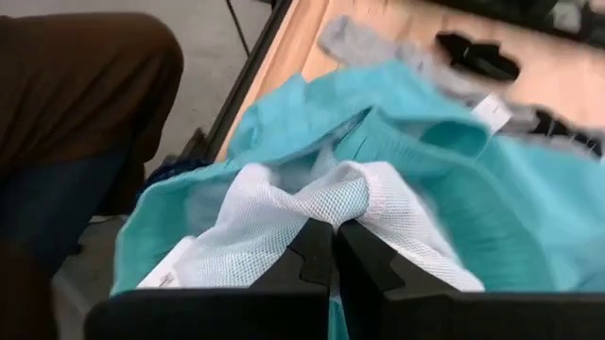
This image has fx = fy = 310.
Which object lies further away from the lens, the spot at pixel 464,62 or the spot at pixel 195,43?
The spot at pixel 195,43
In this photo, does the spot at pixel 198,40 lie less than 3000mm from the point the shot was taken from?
Yes
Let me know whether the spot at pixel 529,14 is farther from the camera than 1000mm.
No
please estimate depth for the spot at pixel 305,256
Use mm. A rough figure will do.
~71mm
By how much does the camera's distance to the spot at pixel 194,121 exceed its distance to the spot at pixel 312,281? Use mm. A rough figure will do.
~1131mm
